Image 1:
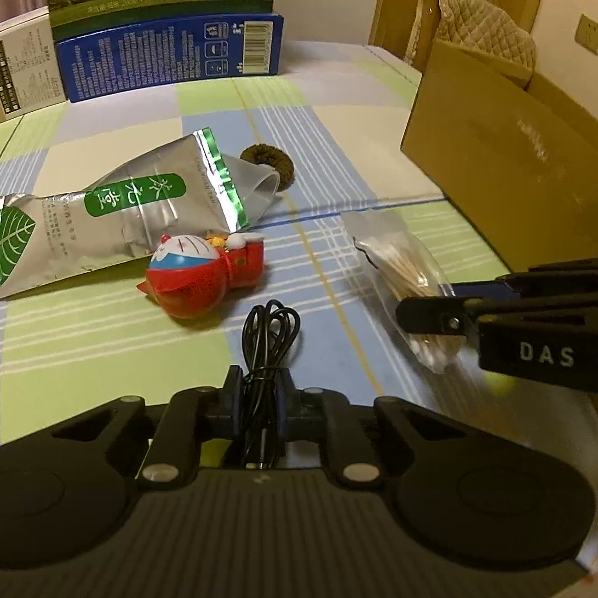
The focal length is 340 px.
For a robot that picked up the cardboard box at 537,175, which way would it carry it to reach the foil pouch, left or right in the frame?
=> left
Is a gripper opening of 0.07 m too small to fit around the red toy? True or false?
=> false
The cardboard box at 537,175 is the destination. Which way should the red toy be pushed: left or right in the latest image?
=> right
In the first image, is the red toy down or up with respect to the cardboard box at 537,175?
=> down
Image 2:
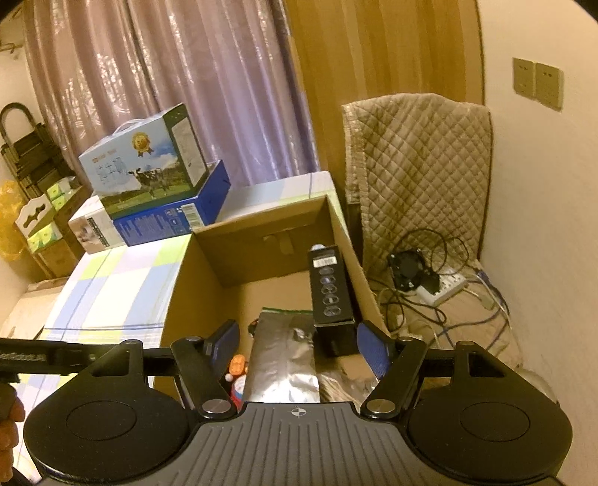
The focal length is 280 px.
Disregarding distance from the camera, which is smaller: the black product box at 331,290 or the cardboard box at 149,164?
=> the black product box
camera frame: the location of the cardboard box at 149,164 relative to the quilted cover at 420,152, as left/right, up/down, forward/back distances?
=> left: 0.639 m, down: 0.066 m, back: 0.106 m
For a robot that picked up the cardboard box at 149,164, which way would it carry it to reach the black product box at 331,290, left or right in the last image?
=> right
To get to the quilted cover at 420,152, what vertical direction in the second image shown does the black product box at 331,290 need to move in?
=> up
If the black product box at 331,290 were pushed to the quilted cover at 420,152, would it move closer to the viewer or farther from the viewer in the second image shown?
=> farther
